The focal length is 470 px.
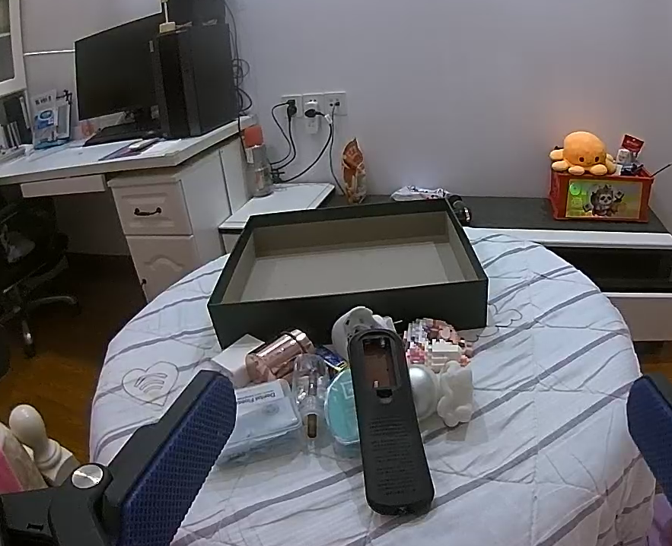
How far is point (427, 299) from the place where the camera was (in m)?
0.45

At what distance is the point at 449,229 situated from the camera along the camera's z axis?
62.7 cm

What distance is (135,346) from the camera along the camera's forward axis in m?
0.50

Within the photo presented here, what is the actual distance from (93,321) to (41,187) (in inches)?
25.91

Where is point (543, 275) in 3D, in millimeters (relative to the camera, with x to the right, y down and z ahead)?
(248, 5, 528)

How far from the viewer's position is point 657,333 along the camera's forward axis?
123.9 cm

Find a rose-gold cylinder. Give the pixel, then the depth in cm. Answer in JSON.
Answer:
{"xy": [278, 355], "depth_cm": 40.8}

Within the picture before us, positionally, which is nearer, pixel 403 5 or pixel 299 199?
pixel 403 5

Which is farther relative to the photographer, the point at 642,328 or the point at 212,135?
the point at 212,135

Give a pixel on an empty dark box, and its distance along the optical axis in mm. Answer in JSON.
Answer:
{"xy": [354, 268], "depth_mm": 608}

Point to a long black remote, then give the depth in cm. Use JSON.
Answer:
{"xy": [388, 420], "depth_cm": 32.1}

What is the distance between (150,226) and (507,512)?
4.622ft

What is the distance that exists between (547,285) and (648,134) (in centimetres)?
127.9

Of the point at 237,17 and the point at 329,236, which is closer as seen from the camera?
the point at 329,236

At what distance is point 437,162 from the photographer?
162.9 cm

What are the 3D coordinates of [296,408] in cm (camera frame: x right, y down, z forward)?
(-3.3, 10.6, 35.8)

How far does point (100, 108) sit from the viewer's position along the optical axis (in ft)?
5.73

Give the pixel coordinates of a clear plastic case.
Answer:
(259, 412)

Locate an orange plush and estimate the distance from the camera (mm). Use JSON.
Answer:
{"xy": [584, 152], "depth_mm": 1259}

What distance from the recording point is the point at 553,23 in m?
1.27

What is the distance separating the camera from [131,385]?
441mm

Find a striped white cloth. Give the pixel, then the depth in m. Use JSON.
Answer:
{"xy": [514, 492], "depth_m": 0.284}

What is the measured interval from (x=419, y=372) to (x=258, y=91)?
1.58 m
